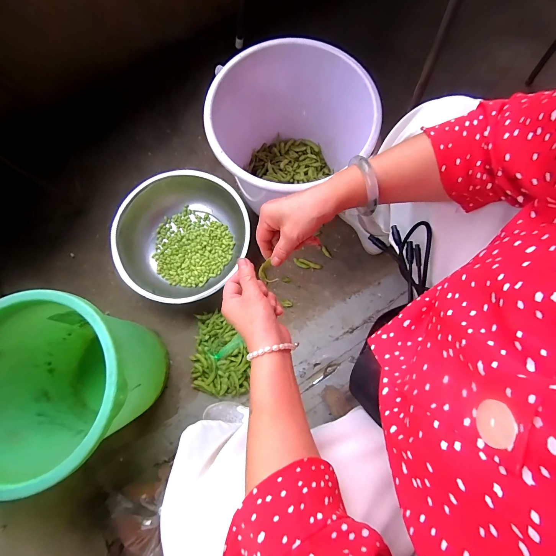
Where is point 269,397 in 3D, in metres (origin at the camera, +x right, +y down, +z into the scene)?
(-0.008, 0.120, 0.278)

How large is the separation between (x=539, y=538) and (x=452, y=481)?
1.70 inches

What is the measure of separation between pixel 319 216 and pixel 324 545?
29.6cm

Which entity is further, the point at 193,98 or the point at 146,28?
the point at 193,98

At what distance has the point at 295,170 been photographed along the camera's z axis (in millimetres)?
792

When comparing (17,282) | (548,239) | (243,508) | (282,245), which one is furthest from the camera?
(17,282)

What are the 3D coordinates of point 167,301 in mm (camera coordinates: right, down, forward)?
(-280, 59, 703)

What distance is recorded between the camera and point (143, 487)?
66.0 centimetres

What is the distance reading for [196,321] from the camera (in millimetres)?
783

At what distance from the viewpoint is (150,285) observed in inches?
28.75

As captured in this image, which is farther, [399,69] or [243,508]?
[399,69]

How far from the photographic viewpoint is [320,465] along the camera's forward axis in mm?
261

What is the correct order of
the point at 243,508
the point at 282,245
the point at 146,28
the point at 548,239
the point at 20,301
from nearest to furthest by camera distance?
the point at 548,239, the point at 243,508, the point at 282,245, the point at 20,301, the point at 146,28

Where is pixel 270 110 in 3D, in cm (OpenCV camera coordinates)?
(-2.0, -44.2, 72.8)

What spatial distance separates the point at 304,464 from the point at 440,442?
0.410 feet

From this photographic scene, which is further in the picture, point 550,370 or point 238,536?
point 238,536

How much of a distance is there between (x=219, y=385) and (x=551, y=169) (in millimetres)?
728

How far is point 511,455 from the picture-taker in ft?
0.486

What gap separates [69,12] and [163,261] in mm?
702

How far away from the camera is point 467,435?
17.3cm

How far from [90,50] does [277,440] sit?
1126mm

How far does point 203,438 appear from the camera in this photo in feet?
1.631

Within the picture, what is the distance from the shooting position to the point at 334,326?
2.519ft
